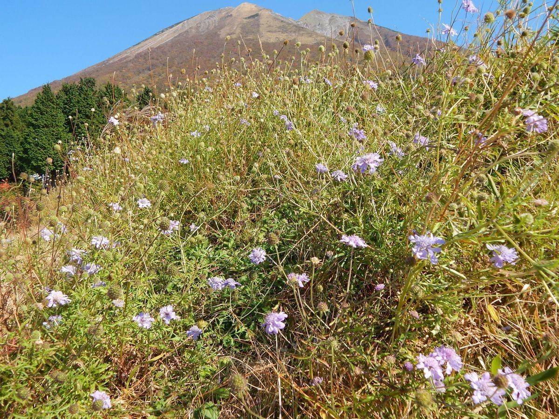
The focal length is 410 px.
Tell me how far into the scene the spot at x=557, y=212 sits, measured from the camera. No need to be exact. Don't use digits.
fifty-one centimetres
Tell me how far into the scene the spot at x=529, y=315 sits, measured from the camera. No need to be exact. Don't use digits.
fifty-one centimetres
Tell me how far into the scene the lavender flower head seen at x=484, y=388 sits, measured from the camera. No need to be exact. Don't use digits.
thirty-eight centimetres
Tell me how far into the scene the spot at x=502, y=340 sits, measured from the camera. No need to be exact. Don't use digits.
fifty-one centimetres
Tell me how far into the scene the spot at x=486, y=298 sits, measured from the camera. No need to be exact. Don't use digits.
fifty-two centimetres
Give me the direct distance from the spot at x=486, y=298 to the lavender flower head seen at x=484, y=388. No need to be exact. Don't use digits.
seventeen centimetres
